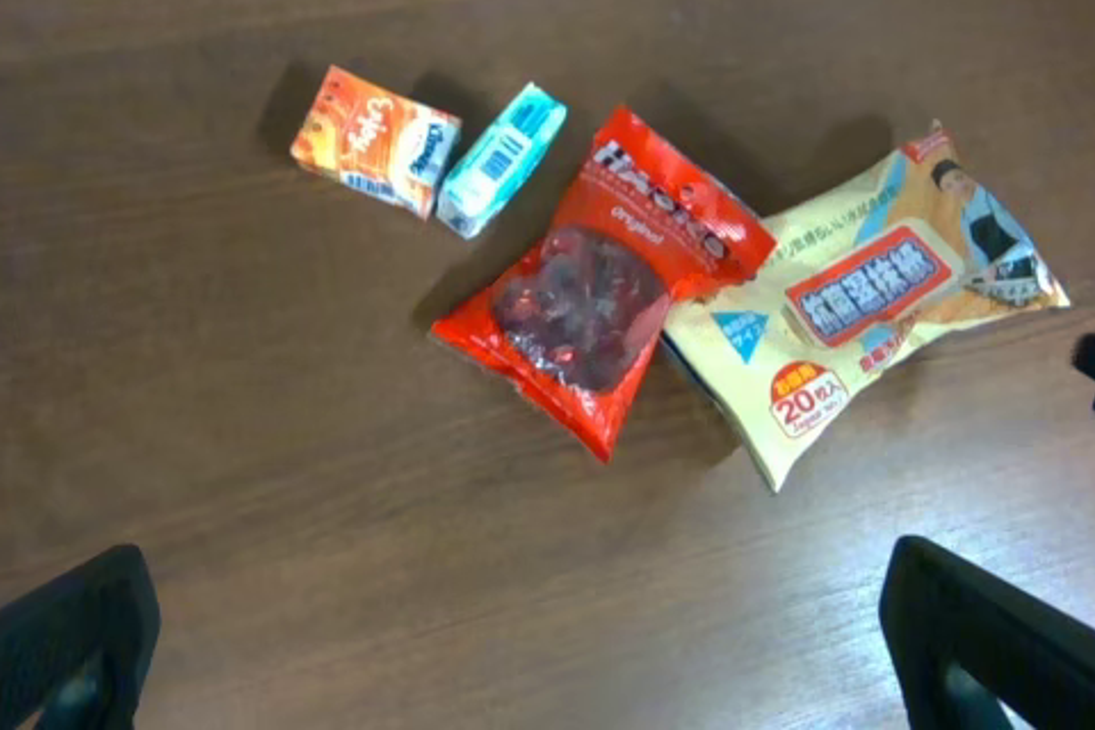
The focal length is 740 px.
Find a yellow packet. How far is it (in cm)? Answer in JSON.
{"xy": [904, 263], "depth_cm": 41.1}
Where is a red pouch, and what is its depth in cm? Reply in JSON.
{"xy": [655, 240], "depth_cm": 37.9}
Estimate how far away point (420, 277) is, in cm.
40.4
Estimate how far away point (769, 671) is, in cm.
41.0
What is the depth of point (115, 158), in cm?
38.4
